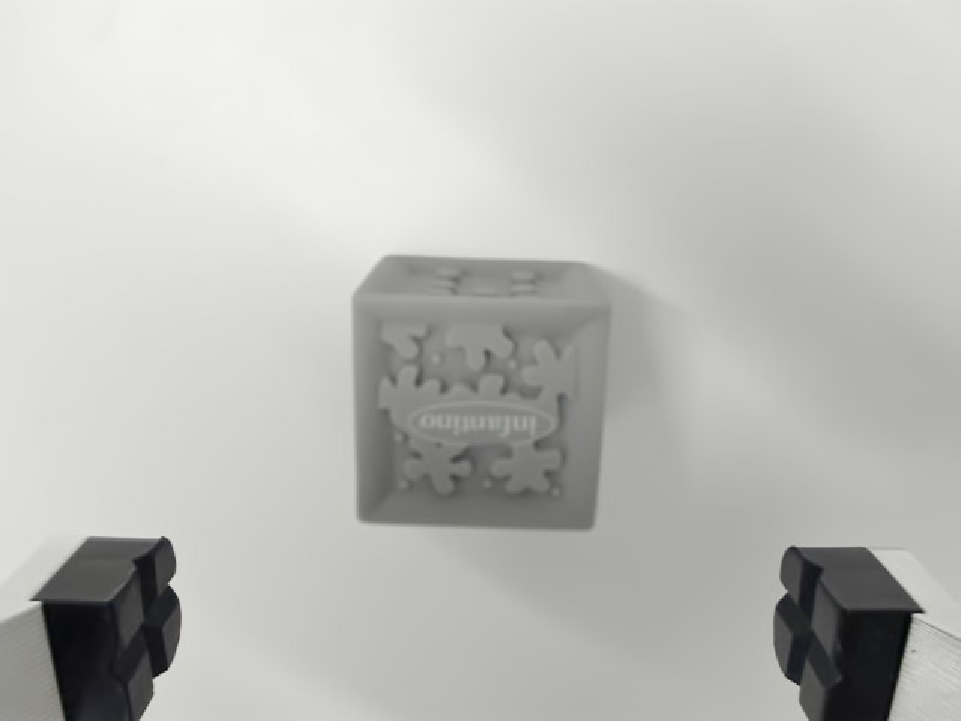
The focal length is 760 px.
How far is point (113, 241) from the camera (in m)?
0.209
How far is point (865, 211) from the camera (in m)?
0.207
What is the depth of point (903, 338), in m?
0.217
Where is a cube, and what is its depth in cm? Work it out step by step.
Position in the image: (482, 353)
Opposite edges: (355, 388), (604, 397)
Size in the image = sqrt((604 - 355)^2 + (397 - 388)^2) = 249 px
Real size ≈ 5.4 cm
Distance from the camera = focal length * real size / size in the image = 760 * 5.4 / 249 = 16.5 cm
